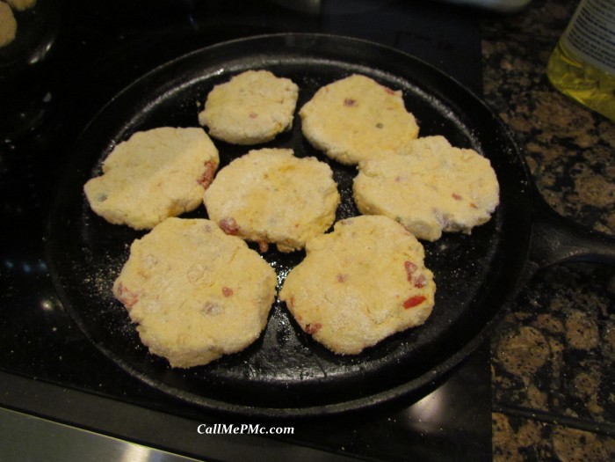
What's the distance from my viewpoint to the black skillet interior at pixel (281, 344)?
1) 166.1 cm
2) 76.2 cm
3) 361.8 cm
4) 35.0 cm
4) 35.0 cm
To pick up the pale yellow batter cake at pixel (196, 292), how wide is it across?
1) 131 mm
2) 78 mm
2) 78 mm
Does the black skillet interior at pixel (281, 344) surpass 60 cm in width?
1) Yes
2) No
2) No
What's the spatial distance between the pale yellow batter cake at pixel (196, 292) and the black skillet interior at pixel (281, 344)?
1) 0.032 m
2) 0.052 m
2) 0.052 m
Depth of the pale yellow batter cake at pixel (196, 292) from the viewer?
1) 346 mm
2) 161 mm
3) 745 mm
1) 346 mm
